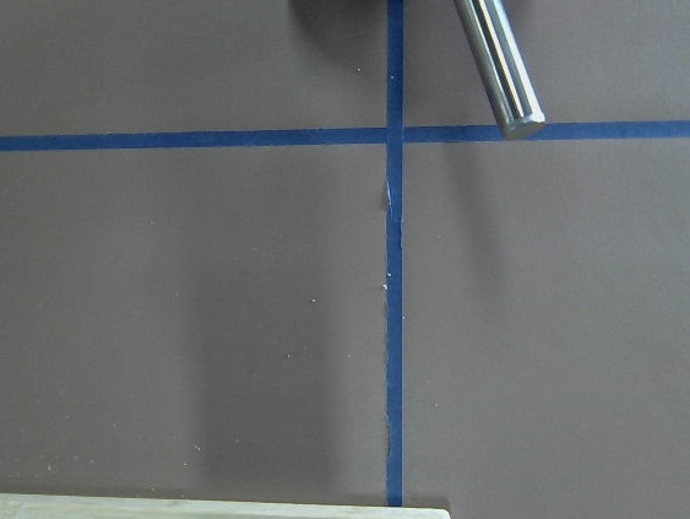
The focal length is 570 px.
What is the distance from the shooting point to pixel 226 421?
1.216ft

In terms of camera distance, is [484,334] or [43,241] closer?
[484,334]

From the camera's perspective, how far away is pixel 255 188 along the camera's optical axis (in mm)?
363

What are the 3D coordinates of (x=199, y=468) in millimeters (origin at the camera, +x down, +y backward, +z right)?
(137, -373, -96)

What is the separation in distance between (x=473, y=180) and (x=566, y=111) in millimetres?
69

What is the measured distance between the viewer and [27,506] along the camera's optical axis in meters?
0.369

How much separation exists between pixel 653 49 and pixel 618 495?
0.271m

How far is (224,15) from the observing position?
36.1 cm

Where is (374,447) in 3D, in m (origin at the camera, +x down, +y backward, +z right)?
(0.119, -0.362, 0.019)

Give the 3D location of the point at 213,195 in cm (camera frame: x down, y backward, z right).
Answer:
(-4.1, -36.6, -8.5)

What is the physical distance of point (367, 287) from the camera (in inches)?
14.13

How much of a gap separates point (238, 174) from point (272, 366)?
0.125 metres

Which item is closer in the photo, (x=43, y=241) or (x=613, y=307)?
(x=613, y=307)

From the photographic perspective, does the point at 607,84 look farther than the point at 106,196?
No

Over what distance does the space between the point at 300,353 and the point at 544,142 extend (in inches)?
7.90

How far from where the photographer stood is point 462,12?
0.815 ft

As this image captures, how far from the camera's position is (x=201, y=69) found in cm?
36.4

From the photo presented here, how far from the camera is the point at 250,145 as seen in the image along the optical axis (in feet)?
1.189

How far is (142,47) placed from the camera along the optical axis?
36.7cm

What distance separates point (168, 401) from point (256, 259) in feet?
0.365

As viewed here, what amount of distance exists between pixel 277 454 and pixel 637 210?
0.271 meters
